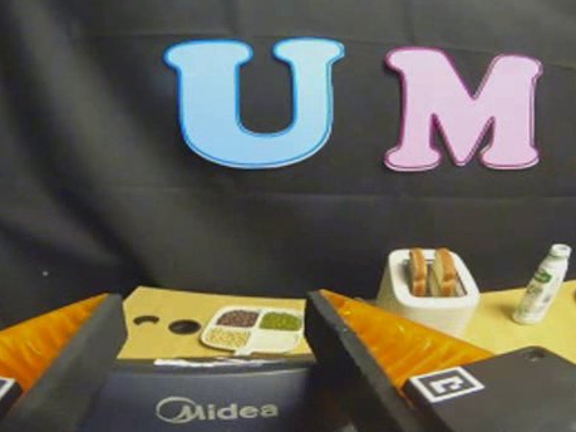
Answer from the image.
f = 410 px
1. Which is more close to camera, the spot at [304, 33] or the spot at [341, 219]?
spot at [304, 33]
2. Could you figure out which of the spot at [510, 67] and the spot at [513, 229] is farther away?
spot at [513, 229]
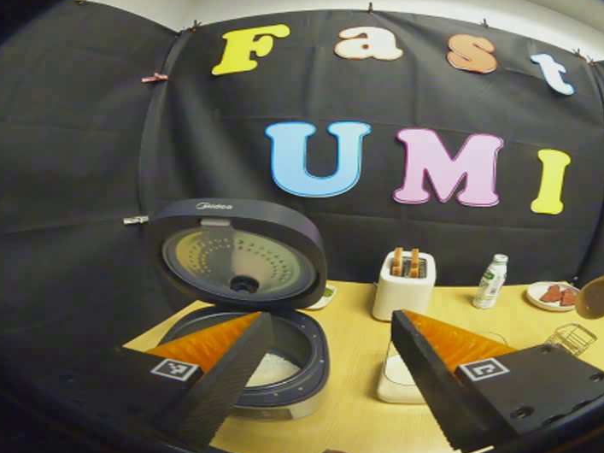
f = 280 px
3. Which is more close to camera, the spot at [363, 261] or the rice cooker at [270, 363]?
rice cooker at [270, 363]
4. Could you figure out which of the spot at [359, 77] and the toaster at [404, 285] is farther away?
spot at [359, 77]
